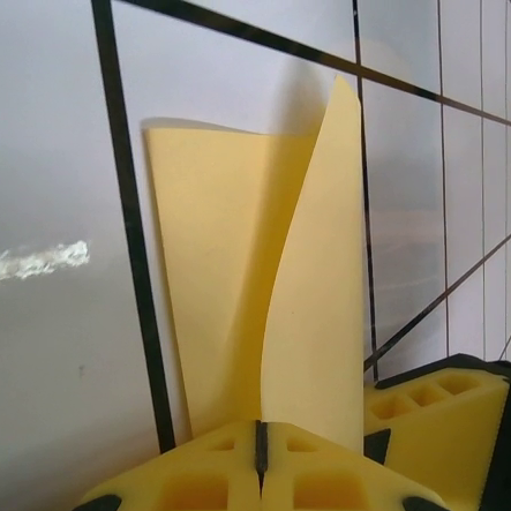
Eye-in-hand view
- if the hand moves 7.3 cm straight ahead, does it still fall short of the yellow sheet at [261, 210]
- nope
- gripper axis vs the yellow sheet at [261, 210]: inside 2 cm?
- nope
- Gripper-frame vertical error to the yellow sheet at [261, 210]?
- 3.9 cm up
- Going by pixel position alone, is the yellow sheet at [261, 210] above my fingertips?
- yep
